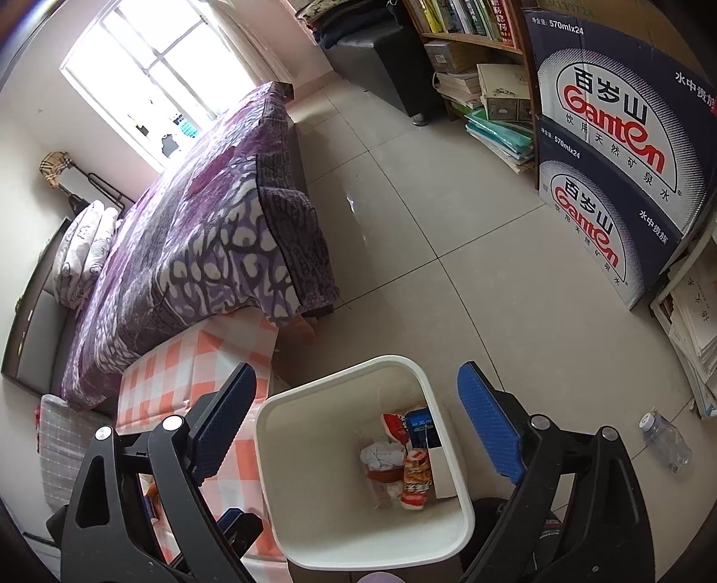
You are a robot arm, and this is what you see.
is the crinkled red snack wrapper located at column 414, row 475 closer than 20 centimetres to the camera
No.
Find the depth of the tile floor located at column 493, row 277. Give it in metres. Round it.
About 0.53 metres.
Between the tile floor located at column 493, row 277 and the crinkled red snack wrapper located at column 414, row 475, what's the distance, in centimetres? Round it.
They're about 41 centimetres apart.
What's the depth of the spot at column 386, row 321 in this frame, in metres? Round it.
0.60 metres.
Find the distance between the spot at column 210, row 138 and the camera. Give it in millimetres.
Roughly 928 millimetres from the viewpoint.
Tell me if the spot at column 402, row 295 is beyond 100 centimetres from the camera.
No.
